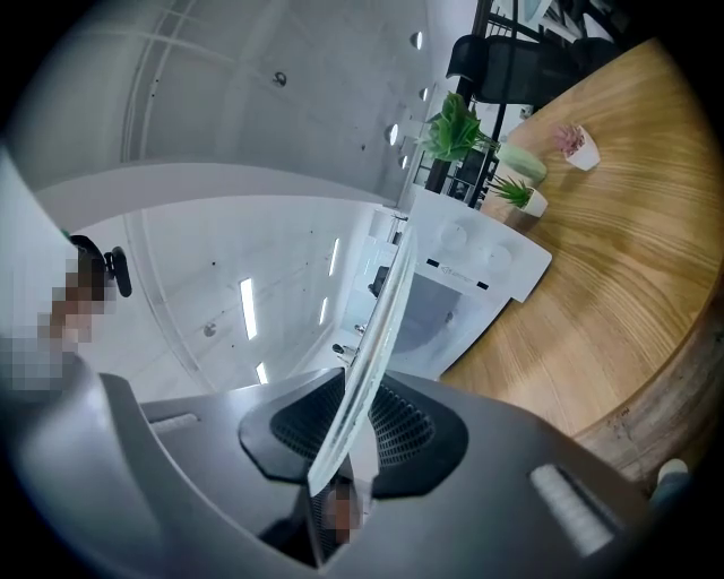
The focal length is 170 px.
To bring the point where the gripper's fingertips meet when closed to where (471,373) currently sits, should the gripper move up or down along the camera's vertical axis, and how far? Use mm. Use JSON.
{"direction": "down", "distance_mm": 134}

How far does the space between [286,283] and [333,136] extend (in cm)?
308.9

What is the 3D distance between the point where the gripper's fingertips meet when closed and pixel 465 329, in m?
0.34

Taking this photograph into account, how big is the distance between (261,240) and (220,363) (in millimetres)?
2584

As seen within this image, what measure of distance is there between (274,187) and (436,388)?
1630mm

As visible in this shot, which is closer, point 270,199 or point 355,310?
point 270,199

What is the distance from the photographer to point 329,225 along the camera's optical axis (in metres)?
4.23

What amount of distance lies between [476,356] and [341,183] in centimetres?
272.1

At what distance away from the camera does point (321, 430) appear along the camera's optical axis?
8.8cm

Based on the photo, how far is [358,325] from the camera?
594.9 centimetres

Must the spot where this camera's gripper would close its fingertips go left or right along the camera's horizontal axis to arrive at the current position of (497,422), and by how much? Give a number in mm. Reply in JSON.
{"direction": "right", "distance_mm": 59}

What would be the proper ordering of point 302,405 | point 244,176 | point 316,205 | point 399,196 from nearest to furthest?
point 302,405, point 244,176, point 316,205, point 399,196

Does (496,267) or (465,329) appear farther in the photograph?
(465,329)

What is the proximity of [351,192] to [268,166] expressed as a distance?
1.62 meters

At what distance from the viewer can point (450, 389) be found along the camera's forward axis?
71 millimetres

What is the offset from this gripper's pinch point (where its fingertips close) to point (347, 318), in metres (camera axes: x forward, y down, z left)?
(5.940, 1.034, 0.467)

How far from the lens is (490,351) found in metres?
0.28

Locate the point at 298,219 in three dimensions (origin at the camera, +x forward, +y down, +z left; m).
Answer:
(3.331, -1.431, 1.321)

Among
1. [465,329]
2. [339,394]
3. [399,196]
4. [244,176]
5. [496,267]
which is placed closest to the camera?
[339,394]

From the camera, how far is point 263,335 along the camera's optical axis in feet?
12.06

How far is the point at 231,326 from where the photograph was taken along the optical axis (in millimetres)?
2739

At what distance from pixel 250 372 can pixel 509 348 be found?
5034 mm

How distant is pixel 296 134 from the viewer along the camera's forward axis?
1518 millimetres

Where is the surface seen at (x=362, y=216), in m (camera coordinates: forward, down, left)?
(5.072, -2.223, -0.046)

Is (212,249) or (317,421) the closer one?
(317,421)

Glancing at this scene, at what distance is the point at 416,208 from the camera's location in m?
0.23

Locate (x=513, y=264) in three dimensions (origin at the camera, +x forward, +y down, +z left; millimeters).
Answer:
(205, -36, -228)
